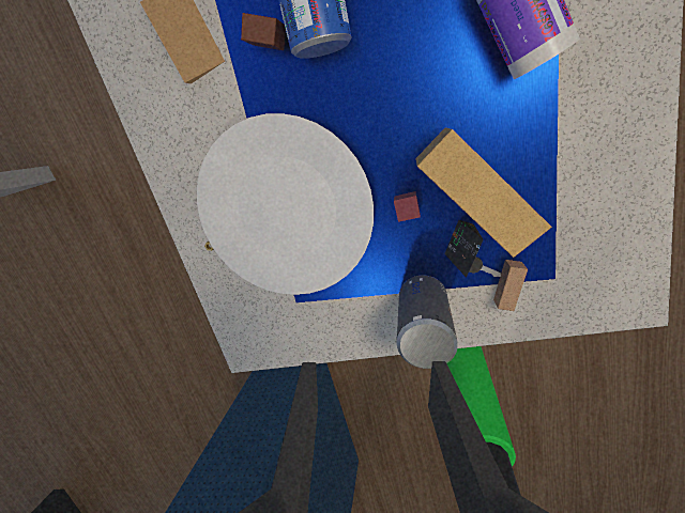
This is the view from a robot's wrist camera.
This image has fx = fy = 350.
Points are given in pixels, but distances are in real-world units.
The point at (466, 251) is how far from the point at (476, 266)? about 6 centimetres
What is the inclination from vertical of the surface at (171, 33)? about 76 deg
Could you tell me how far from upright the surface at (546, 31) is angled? about 90 deg
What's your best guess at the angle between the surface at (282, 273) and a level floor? about 20 deg
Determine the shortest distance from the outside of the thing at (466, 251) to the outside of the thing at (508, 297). about 6 centimetres
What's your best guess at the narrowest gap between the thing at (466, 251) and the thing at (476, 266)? about 1 centimetre
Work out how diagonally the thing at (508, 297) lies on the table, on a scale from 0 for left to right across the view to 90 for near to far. about 85 deg
